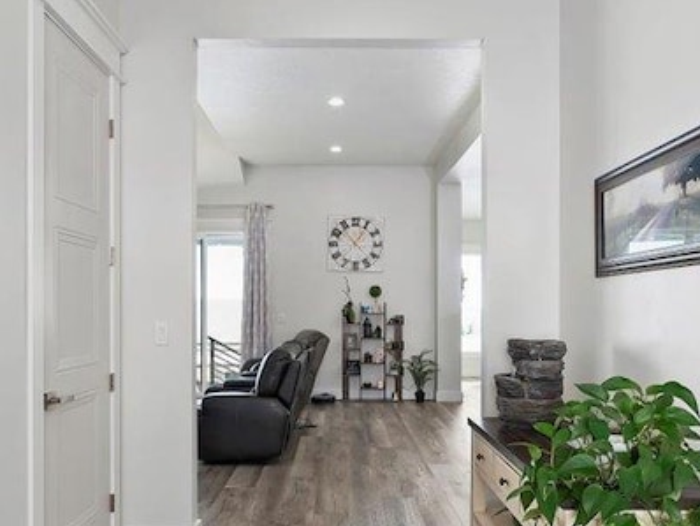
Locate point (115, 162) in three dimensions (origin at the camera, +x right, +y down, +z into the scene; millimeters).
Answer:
(-1103, -469, 3099)

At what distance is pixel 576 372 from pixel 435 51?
2509 mm

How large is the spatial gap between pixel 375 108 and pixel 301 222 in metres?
2.75

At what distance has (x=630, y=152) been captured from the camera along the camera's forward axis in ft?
7.92

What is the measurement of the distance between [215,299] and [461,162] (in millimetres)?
3713

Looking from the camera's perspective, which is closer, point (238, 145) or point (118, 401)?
point (118, 401)

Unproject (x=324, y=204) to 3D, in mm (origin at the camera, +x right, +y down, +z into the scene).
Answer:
(-324, -724, 8331)

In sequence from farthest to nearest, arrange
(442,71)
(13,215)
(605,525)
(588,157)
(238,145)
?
(238,145) → (442,71) → (588,157) → (13,215) → (605,525)

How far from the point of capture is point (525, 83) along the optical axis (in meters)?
3.17

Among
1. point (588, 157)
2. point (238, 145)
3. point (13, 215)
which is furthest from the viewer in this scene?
point (238, 145)

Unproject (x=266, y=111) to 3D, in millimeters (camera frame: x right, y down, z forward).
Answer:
(-755, -1358, 5981)

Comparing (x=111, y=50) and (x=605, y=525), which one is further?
(x=111, y=50)

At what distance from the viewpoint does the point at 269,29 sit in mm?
3193

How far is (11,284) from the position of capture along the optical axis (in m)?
2.15

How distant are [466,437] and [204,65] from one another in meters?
3.84

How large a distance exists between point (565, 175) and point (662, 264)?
102cm

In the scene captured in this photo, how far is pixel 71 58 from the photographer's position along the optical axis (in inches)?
105

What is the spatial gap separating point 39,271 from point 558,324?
7.31 feet

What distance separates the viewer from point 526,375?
2668mm

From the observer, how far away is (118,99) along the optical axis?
3133 millimetres

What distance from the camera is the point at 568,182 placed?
3.03 metres

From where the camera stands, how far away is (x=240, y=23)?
10.5ft

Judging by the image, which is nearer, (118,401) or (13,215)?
(13,215)
